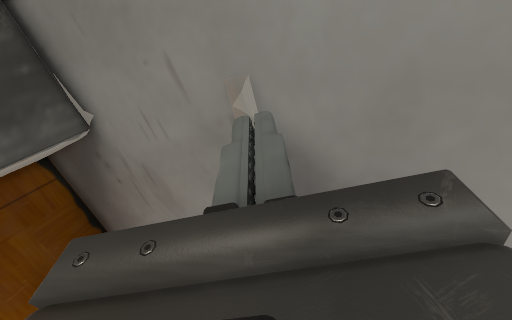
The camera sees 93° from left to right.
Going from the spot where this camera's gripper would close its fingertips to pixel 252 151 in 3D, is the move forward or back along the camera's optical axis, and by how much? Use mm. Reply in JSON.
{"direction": "back", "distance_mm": 27}

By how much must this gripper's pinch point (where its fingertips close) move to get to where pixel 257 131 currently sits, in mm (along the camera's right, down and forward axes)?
(1, 5, -24)

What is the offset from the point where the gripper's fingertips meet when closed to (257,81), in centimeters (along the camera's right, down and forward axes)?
(0.1, -4.3, 4.3)

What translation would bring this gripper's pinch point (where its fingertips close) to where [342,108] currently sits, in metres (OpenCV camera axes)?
(0.062, -0.017, 0.023)

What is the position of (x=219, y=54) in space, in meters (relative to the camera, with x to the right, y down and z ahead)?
(-0.030, -0.086, 0.198)

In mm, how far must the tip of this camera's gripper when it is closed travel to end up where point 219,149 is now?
112

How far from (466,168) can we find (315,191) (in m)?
0.109

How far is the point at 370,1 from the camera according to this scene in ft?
0.448

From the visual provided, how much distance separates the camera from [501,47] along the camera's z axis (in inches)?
4.81

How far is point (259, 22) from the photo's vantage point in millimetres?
170

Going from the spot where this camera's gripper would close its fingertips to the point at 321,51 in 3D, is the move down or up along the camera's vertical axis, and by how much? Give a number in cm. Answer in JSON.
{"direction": "up", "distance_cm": 5.2}

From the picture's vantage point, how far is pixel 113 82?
28.1cm

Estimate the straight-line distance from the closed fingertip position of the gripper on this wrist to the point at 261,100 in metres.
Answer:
0.059

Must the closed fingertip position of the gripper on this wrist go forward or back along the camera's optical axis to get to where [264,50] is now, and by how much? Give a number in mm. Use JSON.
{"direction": "forward", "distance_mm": 28}

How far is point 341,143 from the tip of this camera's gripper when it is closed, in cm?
7.7

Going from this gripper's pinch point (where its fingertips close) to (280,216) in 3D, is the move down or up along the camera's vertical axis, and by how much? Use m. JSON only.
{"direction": "down", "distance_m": 0.034}

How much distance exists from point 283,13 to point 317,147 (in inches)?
3.96

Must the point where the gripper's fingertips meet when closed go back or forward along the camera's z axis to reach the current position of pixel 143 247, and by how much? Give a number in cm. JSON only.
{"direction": "back", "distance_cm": 8.6}

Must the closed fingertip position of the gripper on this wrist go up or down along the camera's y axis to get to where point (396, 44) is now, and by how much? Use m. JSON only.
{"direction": "up", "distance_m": 0.047}

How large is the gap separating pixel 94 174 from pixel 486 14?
20.97 inches
